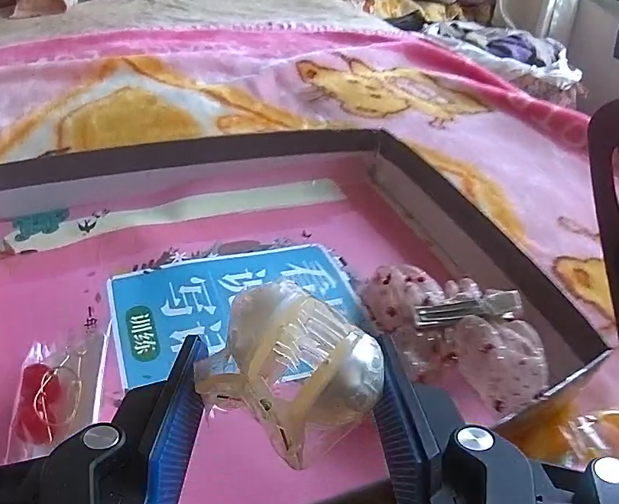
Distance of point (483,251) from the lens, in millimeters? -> About 260 millimeters from the camera.
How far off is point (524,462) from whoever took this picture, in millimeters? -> About 70 millimeters from the camera.
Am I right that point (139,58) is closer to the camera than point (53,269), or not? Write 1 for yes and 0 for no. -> 0
